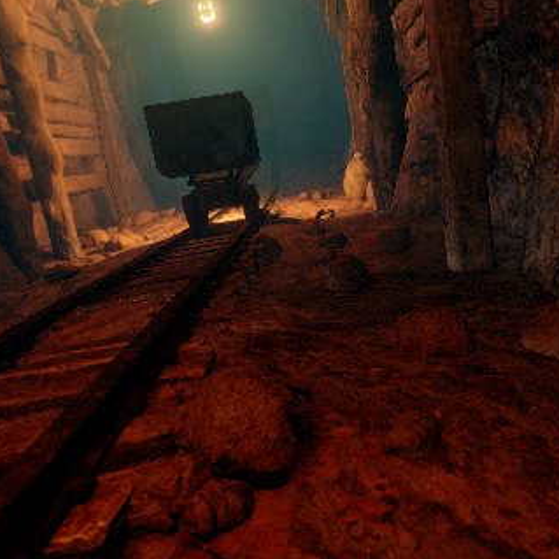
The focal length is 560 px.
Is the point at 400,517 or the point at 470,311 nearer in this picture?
the point at 400,517

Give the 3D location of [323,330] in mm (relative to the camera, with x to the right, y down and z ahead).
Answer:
(197, 218, 2402)

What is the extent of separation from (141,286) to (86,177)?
5.70m

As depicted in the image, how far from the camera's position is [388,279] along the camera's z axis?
147 inches

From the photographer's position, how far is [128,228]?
31.8 feet

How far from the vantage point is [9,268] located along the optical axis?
6.05 metres

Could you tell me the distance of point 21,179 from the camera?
8448 mm

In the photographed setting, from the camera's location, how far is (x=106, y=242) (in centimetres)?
793

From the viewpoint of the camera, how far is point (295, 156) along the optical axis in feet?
47.7

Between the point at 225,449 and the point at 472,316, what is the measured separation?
1.64m

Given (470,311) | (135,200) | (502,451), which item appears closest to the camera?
(502,451)

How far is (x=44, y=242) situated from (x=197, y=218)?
3.36 metres

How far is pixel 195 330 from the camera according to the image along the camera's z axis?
7.83 feet

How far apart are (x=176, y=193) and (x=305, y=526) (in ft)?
40.6

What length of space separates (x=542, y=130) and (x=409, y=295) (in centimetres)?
141

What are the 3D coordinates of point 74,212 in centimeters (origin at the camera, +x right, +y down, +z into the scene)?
(-349, -115, 1006)

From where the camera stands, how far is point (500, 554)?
1.10 m

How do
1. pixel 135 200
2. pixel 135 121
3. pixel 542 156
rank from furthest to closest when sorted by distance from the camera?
pixel 135 121, pixel 135 200, pixel 542 156

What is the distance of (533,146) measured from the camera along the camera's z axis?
147 inches

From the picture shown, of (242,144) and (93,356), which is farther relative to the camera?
(242,144)

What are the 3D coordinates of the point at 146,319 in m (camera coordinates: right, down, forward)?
(-0.61, 0.19, 2.68)

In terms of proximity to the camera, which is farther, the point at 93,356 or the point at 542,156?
the point at 542,156

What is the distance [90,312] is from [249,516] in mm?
2056
